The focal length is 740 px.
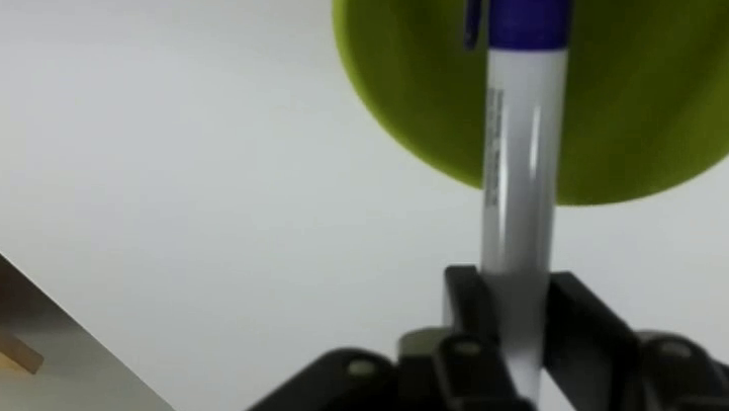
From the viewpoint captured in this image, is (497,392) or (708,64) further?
(708,64)

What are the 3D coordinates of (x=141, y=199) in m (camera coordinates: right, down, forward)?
(-0.135, -0.003, 0.453)

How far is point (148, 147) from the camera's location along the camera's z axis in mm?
406

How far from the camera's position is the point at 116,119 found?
0.396 metres

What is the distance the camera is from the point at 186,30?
325mm

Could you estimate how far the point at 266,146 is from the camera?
0.367 meters

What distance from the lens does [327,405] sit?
0.109 m

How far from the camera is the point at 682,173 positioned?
16.0cm

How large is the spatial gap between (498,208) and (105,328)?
0.581 m

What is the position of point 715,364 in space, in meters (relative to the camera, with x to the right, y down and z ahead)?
(0.059, 0.027, 0.121)

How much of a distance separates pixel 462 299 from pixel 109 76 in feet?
0.893

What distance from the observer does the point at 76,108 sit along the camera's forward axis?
40.1 centimetres

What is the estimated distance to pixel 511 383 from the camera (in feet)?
0.382

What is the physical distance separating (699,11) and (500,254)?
0.280 ft

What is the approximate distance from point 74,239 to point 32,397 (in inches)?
30.75

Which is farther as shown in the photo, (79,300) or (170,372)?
(170,372)

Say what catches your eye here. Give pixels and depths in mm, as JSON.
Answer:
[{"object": "marker", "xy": [526, 136], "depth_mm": 148}]

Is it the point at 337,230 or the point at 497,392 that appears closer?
the point at 497,392
